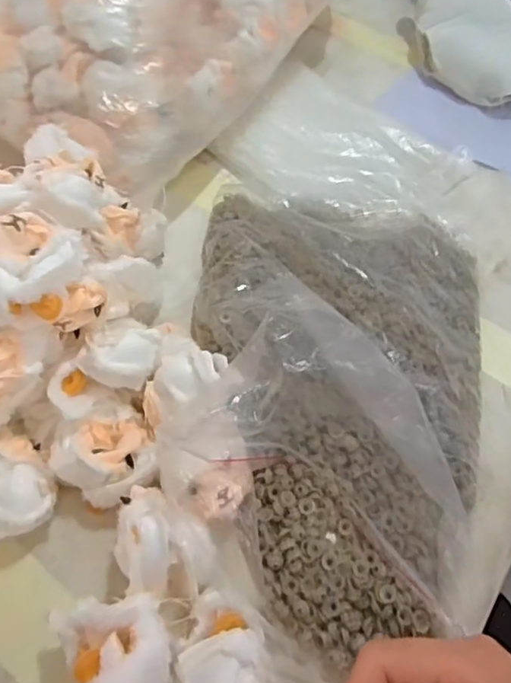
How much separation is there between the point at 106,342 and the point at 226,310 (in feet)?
0.283

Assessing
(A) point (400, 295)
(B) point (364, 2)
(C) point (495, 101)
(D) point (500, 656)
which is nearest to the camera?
(D) point (500, 656)

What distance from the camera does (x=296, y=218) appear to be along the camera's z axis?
461 mm

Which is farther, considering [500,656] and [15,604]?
[15,604]

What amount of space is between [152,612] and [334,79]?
1.672ft

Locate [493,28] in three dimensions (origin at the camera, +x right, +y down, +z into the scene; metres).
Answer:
(0.256, -0.336, 0.587)

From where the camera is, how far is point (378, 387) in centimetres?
34.9

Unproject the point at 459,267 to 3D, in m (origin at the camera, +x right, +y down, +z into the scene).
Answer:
(0.158, -0.057, 0.442)

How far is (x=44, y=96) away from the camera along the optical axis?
1.476ft

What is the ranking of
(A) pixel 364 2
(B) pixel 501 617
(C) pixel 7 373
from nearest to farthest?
(C) pixel 7 373 → (B) pixel 501 617 → (A) pixel 364 2

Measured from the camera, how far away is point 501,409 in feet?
1.288

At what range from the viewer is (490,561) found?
345 millimetres

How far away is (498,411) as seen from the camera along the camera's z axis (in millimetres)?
391

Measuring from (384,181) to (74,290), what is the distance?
0.296m

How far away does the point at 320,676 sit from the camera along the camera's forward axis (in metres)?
0.319

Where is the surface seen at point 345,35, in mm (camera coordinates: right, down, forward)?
(103, -351, 639)

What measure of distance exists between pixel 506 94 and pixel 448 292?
27.1 cm

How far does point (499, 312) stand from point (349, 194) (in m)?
0.161

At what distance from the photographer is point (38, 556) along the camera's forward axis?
1.175 ft

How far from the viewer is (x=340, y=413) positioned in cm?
37.9

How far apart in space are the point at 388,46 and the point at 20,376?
535mm

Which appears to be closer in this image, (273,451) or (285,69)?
(273,451)

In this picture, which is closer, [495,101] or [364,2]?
[495,101]
